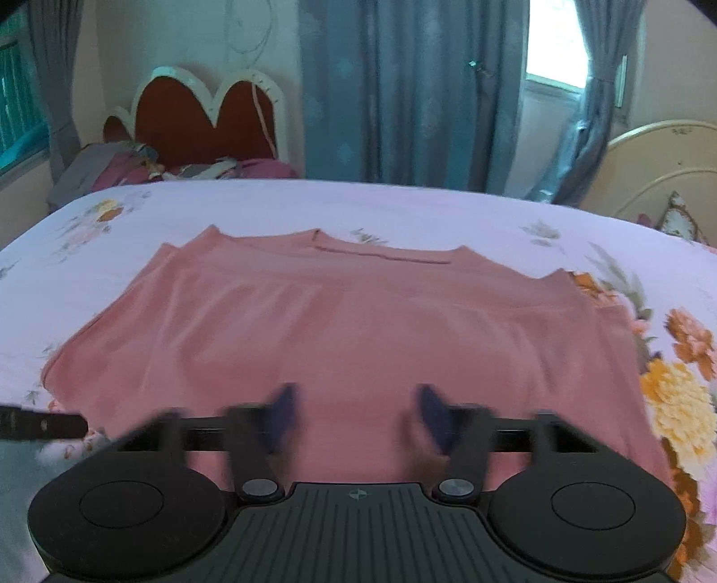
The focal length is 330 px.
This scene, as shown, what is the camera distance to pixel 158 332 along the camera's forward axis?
0.260m

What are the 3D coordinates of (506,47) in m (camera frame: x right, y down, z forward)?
(0.507, -0.876, 0.770)

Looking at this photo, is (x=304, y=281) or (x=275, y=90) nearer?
(x=304, y=281)

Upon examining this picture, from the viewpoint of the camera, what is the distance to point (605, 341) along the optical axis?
24.0 cm

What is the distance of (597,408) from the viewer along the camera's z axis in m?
0.192

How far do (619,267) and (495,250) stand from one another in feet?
0.598

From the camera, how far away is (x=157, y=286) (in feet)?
1.021

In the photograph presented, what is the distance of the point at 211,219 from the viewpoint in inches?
17.48

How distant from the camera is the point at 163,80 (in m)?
1.202

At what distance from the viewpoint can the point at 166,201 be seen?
52.0cm

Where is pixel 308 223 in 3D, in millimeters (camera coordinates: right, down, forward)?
(-59, -110, 413)

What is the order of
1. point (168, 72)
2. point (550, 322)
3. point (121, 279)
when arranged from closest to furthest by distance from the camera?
point (550, 322), point (121, 279), point (168, 72)

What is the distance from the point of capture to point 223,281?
1.033 ft

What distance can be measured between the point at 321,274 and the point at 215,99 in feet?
4.817

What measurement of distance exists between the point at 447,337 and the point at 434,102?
1.116 meters

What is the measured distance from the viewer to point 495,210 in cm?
42.6

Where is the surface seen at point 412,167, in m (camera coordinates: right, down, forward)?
(0.230, -0.565, 1.231)

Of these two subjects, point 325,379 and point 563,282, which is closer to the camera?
point 325,379

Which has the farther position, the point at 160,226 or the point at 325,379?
the point at 160,226

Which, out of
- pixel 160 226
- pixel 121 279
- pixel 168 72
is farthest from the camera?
pixel 168 72

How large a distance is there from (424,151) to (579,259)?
980 millimetres

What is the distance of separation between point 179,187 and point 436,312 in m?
0.564

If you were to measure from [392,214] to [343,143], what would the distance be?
37.72 inches
